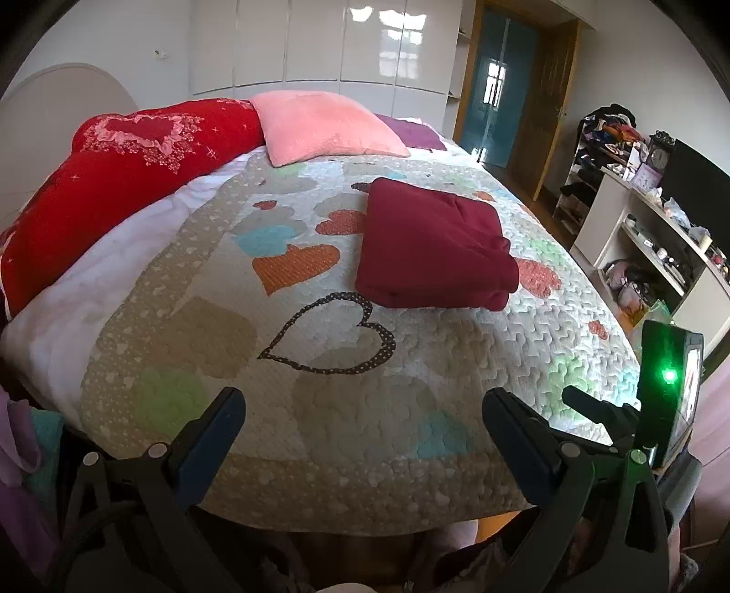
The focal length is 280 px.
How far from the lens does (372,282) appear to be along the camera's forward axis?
272 mm

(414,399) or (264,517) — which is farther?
(414,399)

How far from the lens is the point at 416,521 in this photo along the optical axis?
165 mm

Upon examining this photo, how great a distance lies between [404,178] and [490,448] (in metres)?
0.576

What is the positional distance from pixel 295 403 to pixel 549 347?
0.285m

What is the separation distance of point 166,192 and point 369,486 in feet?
2.088

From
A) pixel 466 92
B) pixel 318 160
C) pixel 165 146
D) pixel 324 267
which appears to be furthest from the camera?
pixel 466 92

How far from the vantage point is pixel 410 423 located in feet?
0.706

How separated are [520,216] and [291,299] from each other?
0.526 m

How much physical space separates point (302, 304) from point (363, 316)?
0.215 feet

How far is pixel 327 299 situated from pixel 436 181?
0.475m

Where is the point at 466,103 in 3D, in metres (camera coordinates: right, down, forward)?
(1.021, -2.034, 2.107)

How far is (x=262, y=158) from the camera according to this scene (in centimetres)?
63.2

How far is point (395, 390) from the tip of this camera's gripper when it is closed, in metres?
0.112

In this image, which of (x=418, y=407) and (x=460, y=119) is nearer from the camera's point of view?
(x=418, y=407)

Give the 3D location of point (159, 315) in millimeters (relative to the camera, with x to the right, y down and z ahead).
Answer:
(-230, 9, 255)

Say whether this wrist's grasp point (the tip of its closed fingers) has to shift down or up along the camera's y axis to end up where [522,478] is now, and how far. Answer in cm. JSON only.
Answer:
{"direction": "down", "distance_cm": 2.0}

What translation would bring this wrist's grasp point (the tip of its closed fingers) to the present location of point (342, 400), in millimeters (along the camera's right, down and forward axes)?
(-17, 42, 93)

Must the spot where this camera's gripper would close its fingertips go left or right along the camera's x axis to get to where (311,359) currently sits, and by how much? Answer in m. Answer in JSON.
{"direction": "left", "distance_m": 0.046}

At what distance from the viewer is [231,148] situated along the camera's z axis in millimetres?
609

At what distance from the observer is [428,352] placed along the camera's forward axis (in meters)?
0.264

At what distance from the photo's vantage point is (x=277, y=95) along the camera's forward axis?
642 mm

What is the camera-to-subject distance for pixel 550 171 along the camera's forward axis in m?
1.990

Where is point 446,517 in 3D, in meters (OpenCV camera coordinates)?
(0.065, 0.163, 0.165)

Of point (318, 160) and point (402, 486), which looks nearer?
point (402, 486)

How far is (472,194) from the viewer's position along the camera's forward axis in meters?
0.568

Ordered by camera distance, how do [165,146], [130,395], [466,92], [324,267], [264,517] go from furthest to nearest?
1. [466,92]
2. [165,146]
3. [324,267]
4. [130,395]
5. [264,517]
